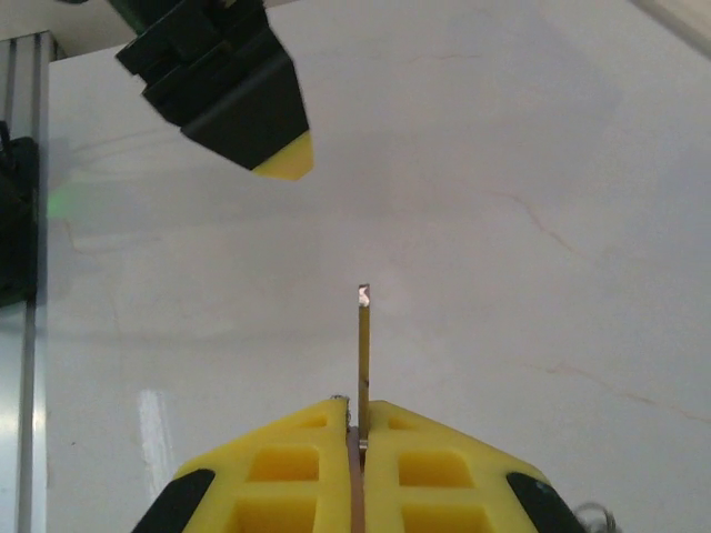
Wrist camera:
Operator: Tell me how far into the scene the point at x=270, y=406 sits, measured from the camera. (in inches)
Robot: 12.0 inches, roughly.
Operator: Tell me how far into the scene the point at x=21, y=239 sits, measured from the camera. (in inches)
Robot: It's roughly 15.0 inches from the lens.
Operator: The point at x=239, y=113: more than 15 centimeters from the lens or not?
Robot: Yes
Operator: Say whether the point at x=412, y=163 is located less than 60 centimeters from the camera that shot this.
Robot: Yes
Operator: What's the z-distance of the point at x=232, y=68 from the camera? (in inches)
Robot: Its depth is about 7.3 inches.
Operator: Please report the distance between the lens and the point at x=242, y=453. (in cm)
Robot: 6.9 centimeters from the camera.
